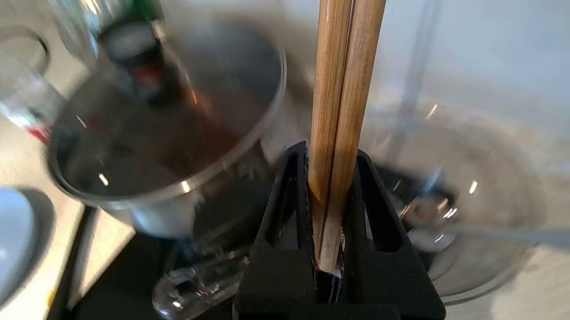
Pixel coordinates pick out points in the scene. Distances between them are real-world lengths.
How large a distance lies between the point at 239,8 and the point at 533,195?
457mm

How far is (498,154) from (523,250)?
0.315 feet

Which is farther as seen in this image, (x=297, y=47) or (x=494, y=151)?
(x=297, y=47)

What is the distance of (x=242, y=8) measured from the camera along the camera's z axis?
502 millimetres

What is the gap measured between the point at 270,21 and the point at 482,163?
0.346m

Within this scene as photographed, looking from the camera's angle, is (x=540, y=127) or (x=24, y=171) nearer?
(x=540, y=127)

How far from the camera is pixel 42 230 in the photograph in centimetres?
40.3

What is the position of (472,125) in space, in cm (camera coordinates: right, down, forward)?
(20.6, -3.8, 34.8)

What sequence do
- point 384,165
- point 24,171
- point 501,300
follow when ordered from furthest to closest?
point 24,171, point 384,165, point 501,300

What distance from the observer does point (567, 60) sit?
0.962ft

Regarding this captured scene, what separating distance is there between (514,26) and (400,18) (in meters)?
0.109

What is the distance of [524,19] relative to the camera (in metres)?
0.295

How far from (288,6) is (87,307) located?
42.9 cm

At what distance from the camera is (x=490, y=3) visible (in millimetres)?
302

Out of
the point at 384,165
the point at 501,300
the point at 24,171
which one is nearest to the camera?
the point at 501,300

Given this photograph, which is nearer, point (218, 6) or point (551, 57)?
point (551, 57)

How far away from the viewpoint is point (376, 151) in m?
0.361

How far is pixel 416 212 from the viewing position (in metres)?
0.301

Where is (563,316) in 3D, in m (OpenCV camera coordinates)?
(0.211, 0.118, 0.236)

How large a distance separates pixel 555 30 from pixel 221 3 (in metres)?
0.439

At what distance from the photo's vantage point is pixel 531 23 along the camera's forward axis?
0.294 m

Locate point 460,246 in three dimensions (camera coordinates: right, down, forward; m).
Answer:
(0.154, 0.076, 0.277)

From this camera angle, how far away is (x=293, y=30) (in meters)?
0.465
